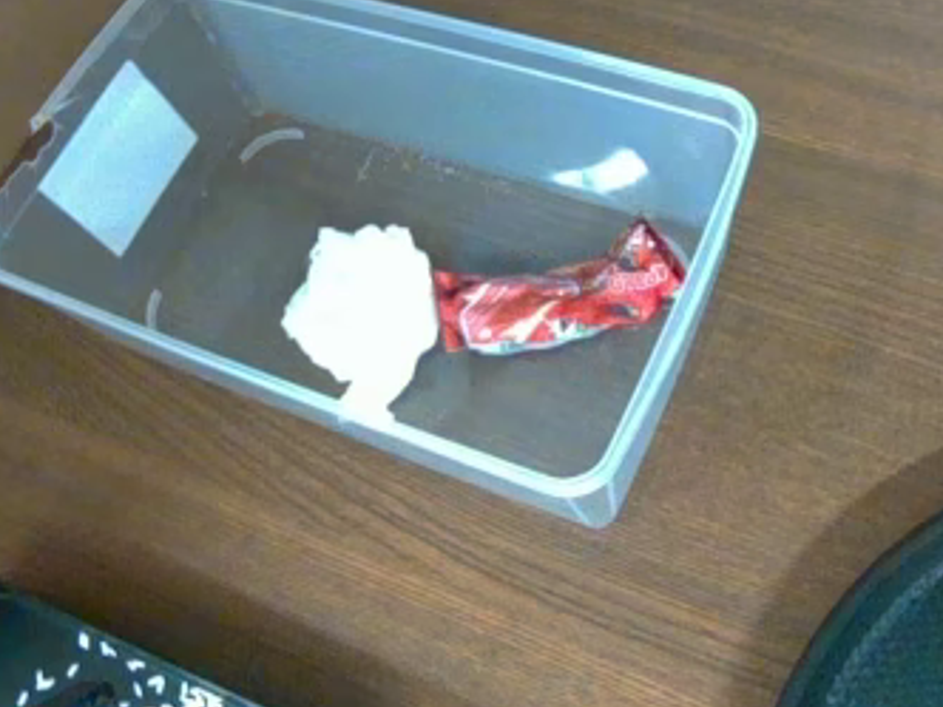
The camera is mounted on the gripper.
Judging by the image, how wide do you think the white tissue is? I need it in centimetres. No need to be exact. Around 7 cm across.
For this image, determine the depth of the red wrapper. I need it in centimetres. No need to be exact. The red wrapper sits about 43 cm away.
